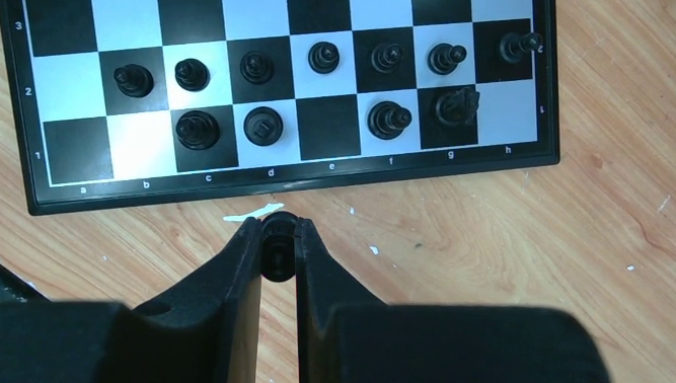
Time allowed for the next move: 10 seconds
How much larger is the depth of the wooden table @ (501,266) than that of the surface at (61,208) (cm)?
6.0 cm

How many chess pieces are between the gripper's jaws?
There is one chess piece between the jaws.

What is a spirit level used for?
A spirit level is used to check whether a surface is perfectly horizontal or vertical.

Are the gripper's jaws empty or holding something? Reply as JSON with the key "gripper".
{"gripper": "holding something"}

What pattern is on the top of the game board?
It has a checkered pattern of dark and light squares.

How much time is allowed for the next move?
The next move is allowed 10 seconds.

i need the depth for the surface at (258,25)
Answer in cm.
20.8 cm

